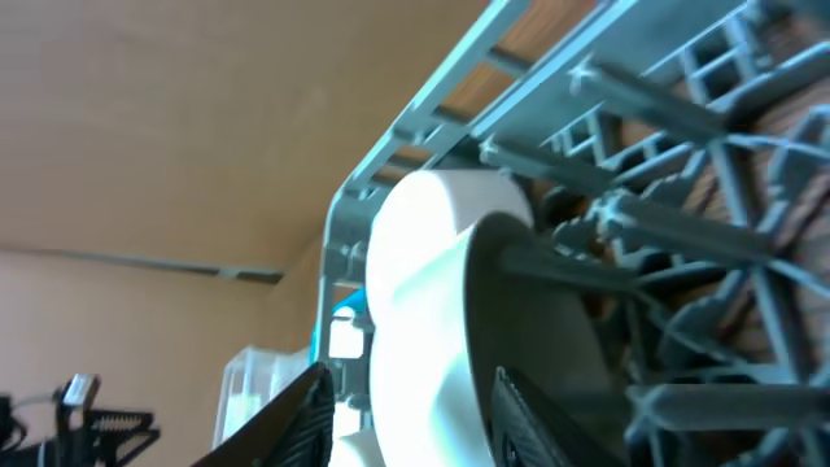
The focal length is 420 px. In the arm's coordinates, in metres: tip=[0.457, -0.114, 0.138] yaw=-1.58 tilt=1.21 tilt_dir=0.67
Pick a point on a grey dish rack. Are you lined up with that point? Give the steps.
Grey dish rack: at (675, 118)
Going straight down, the gripper lands at: (706, 394)
Error right in the image ≈ 0.027 m (measured parallel to the ground, though from here the point appears left of the landing spot)
Error up in the image ≈ 0.095 m
Image right, in the arm's axes = (cos(yaw), sin(yaw)) = (cos(-1.58), sin(-1.58)) = (-0.009, -1.000)
Image up, in the arm's axes = (-sin(yaw), cos(yaw)) = (1.000, -0.009)
Move = error right × image right + error up × image up = 0.027 × (-0.009, -1.000) + 0.095 × (1.000, -0.009) = (0.095, -0.028) m
New position = tip + move = (0.457, -0.114) + (0.095, -0.028) = (0.552, -0.142) m
Distance to move = √(0.095² + (-0.028)²) = 0.099 m
Lined up (within 0.02 m)? 0.099 ≥ 0.02, so no
